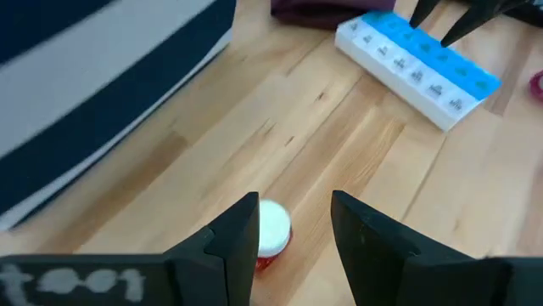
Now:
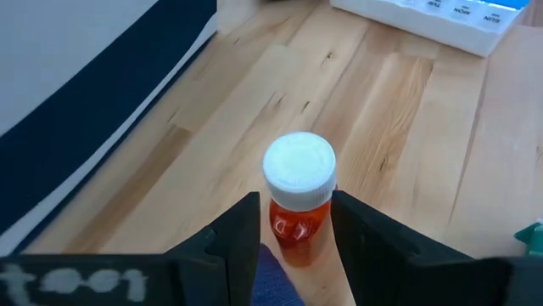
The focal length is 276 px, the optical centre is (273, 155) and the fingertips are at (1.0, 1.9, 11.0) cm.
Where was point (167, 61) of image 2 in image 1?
[179, 72]
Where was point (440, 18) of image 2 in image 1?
[417, 91]
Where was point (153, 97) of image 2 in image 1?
[160, 102]
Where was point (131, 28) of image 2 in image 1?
[155, 49]
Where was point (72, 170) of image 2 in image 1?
[73, 163]
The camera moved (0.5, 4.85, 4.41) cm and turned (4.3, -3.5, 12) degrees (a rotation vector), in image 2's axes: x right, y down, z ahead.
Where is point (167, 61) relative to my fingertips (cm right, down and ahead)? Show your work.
Match in image 1: (179, 72)
Lens distortion: small
Without the rotation = (179, 72) rotated by (-4.3, 3.5, -12) degrees = (186, 114)
Shift in y = 114 - 61 = 53 px
Pixels from centre = 114 - 155 = -41 px
Depth = (focal length * move down - pixels from centre * move ahead) / shift = (276 * 4.85 - (-41) * 4.41) / 53 = (1338.6 - (-180.81)) / 53 = 1519.41 / 53 = 28.7 cm
Right of the camera = (x - centre x) * depth / focal length = (167 - 273) * 28.7 / 276 = -11.0 cm
Down from the camera = (y - centre y) * depth / focal length = (61 - 155) * 28.7 / 276 = -9.8 cm
From the fingertips = (right, down, depth) - fingertips = (-11.0, -9.8, 28.7) - (1.0, 1.9, 11.0) = (-12.0, -11.7, 17.7) cm
If I closed now, would that point be between the fingertips? no
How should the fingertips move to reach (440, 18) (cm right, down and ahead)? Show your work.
Match in image 1: (417, 91)
Lens distortion: small
Without the rotation = (417, 91) rotated by (-4.3, 3.5, -12) degrees = (421, 80)
Shift in y = 80 - 18 = 62 px
Pixels from centre = 80 - 155 = -75 px
Depth = (focal length * move down - pixels from centre * move ahead) / shift = (276 * 4.85 - (-75) * 4.41) / 62 = (1338.6 - (-330.75)) / 62 = 1669.35 / 62 = 26.9 cm
Right of the camera: about 16.5 cm
Down from the camera: about -13.6 cm
From the fingertips = (right, down, depth) - fingertips = (16.5, -13.6, 26.9) - (1.0, 1.9, 11.0) = (15.5, -15.5, 15.9) cm
If I closed now, would that point be between the fingertips? no
